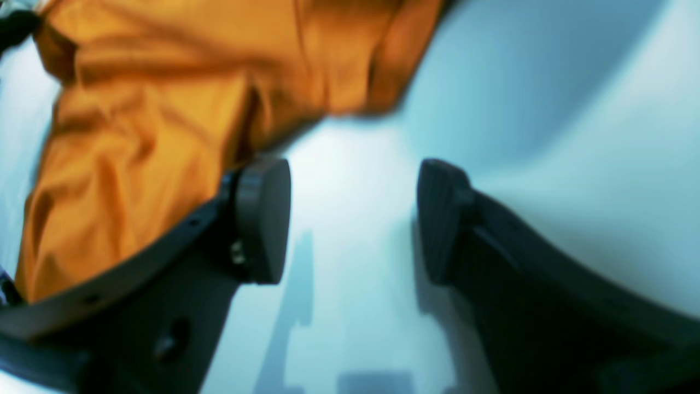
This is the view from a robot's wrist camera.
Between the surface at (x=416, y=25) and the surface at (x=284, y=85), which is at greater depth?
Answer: surface at (x=284, y=85)
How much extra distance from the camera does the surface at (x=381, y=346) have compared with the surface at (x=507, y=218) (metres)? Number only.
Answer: 0.069
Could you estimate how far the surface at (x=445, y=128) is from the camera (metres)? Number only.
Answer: 0.148
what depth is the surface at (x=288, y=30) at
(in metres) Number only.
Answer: 0.174
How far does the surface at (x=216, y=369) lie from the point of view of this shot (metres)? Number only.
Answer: 0.192
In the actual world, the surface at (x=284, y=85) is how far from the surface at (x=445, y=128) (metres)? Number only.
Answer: 0.098
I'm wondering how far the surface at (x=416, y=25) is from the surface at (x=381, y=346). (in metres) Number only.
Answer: 0.163
